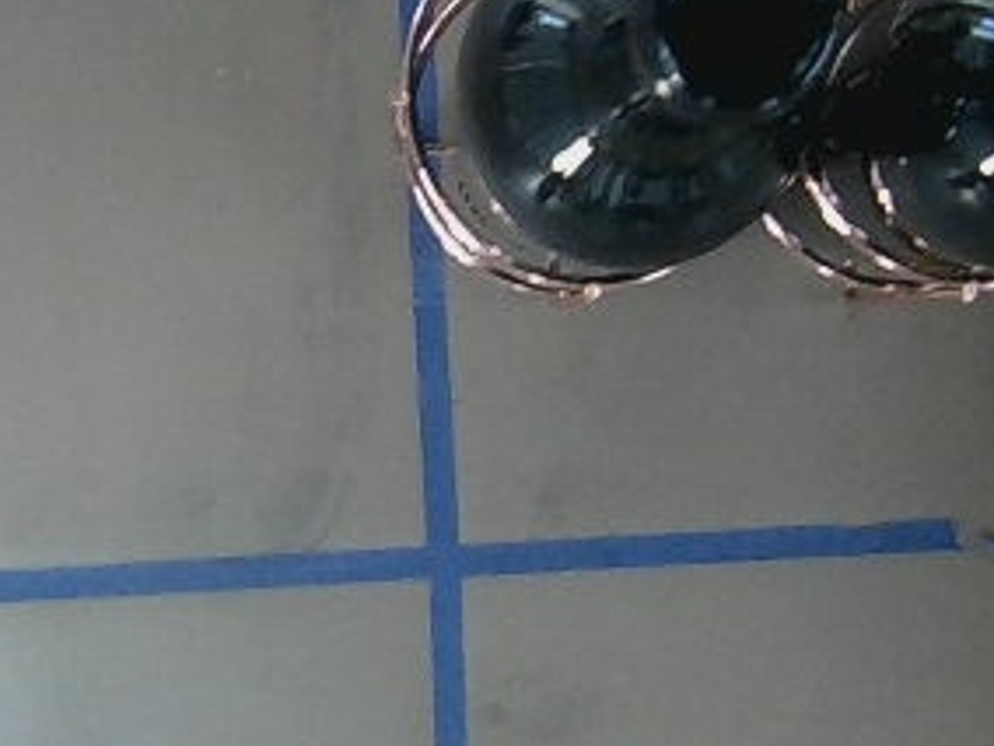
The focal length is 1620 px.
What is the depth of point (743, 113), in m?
0.223
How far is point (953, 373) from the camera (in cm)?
47.8
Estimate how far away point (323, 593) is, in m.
0.483
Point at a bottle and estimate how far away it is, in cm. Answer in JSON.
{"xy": [649, 47], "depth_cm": 22.5}
